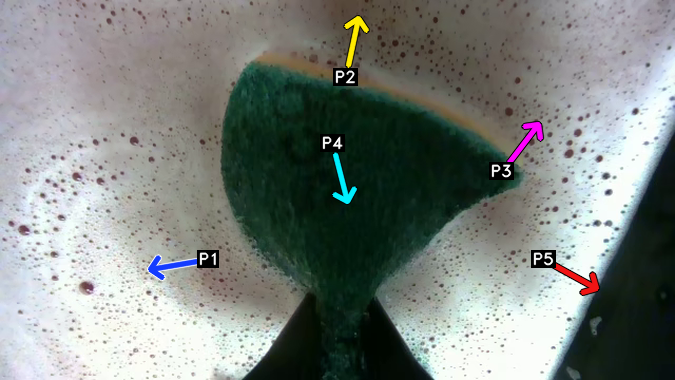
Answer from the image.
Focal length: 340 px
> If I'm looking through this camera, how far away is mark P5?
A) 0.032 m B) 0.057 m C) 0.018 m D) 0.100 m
D) 0.100 m
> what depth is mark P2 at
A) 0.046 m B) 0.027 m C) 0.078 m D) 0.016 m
C) 0.078 m
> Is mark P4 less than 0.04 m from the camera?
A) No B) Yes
A) No
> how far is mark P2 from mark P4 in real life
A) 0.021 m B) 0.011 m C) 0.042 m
C) 0.042 m
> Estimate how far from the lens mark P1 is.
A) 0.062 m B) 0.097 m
B) 0.097 m
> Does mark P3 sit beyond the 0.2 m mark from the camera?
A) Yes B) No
B) No
